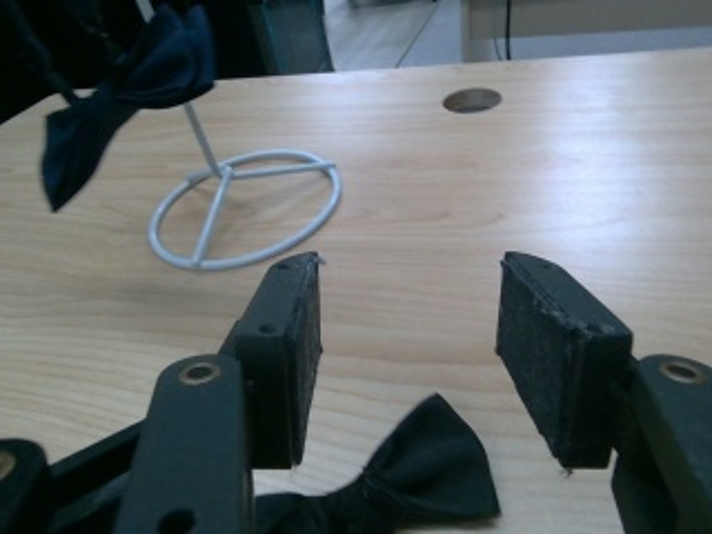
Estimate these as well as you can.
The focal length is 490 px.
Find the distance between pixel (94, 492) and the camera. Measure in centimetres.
about 6.4 cm

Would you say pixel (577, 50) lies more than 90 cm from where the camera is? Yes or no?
yes

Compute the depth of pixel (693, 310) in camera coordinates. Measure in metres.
about 0.212 m

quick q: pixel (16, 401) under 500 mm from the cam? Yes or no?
yes

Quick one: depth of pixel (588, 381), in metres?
about 0.071 m

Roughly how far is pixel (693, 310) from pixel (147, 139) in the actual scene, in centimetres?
about 45.9 cm

